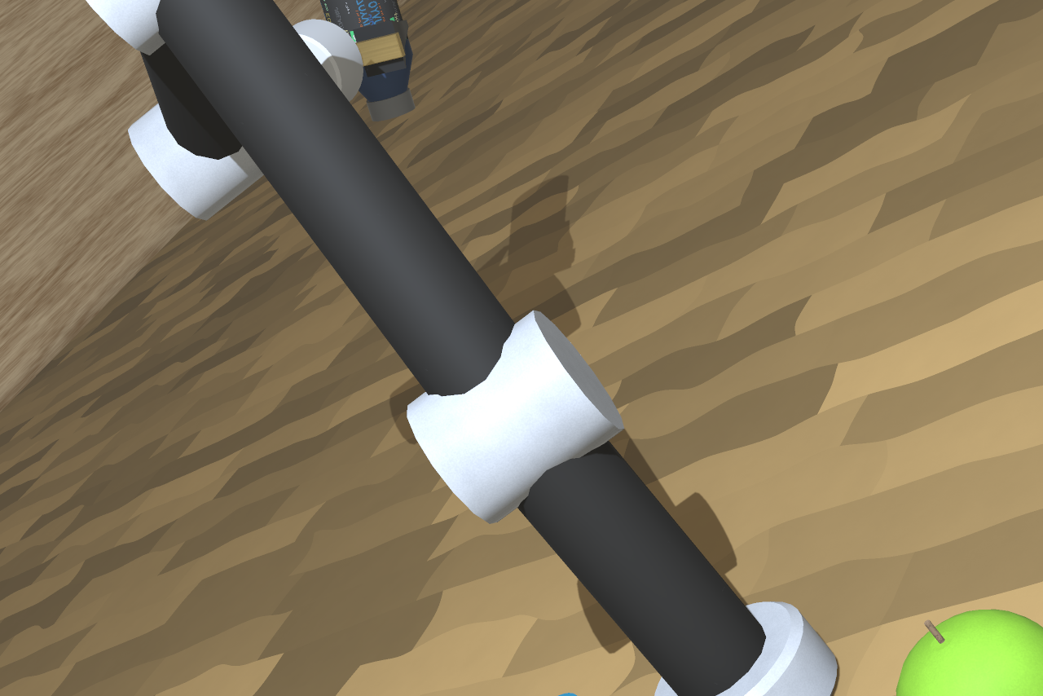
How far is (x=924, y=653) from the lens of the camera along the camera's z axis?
70.1 centimetres

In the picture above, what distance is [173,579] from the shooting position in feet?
5.750

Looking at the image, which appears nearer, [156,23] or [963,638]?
[963,638]

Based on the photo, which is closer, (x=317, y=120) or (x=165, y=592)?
(x=317, y=120)

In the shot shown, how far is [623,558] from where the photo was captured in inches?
32.04

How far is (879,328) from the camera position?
44.76 inches

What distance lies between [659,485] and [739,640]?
335mm

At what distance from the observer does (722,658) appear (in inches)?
32.76

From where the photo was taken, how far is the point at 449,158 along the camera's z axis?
2.561 m

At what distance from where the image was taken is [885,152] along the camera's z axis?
1387 mm

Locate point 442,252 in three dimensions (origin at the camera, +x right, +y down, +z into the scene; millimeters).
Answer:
(-34, -41, 802)

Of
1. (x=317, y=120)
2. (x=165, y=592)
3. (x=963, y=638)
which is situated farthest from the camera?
(x=165, y=592)

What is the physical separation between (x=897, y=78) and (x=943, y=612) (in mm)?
763

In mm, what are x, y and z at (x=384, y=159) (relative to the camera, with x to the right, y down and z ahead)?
(-60, -82, 809)

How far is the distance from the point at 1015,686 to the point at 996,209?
1.792ft

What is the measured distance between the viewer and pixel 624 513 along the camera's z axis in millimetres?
812

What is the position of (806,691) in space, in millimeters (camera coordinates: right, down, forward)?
(127, 153, 829)

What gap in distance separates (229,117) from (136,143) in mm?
190

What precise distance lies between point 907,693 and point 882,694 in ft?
0.401

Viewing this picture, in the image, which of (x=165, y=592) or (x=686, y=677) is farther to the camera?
(x=165, y=592)

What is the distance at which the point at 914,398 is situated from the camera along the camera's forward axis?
1029 millimetres

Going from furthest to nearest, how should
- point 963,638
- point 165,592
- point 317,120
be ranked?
point 165,592 → point 317,120 → point 963,638

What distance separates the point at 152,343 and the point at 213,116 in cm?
210.8
